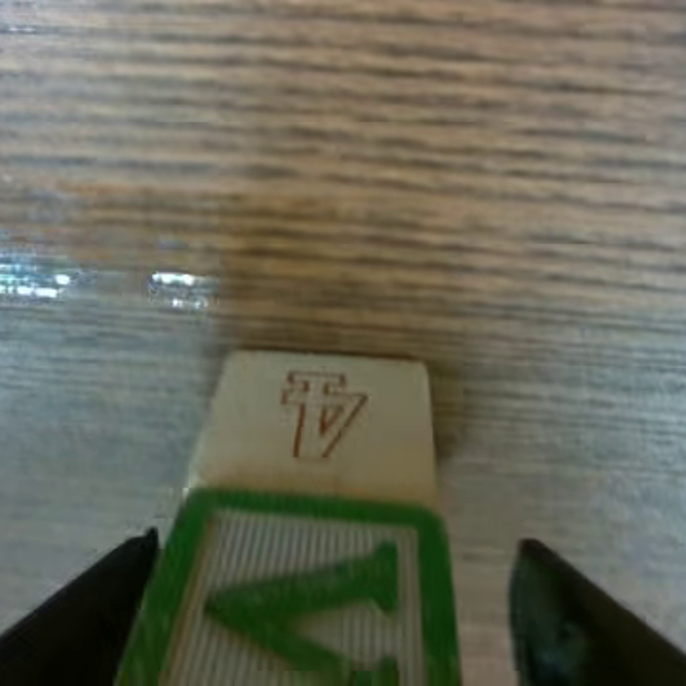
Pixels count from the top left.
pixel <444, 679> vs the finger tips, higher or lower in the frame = Lower.
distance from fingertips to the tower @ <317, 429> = 2.6 cm.
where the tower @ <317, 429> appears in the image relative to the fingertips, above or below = Above.
